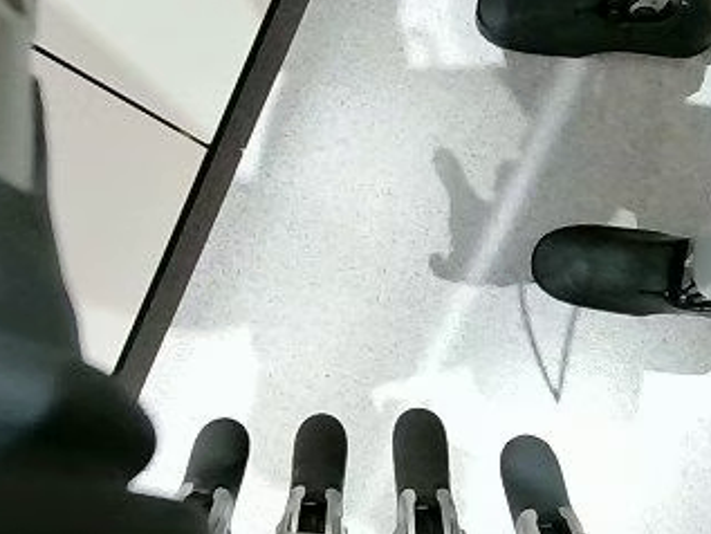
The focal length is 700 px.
### What depth would a depth sensor at the camera report for pixel (299, 12) in inches? Tell me briefly.
About 25 inches.

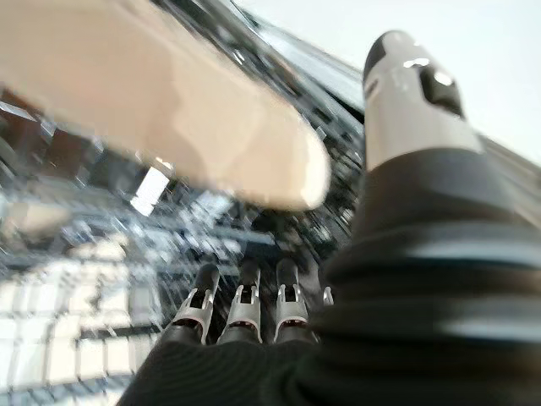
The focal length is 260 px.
### What depth would a depth sensor at the camera report for pixel (506, 142) in inches? Tell me briefly.
About 7 inches.

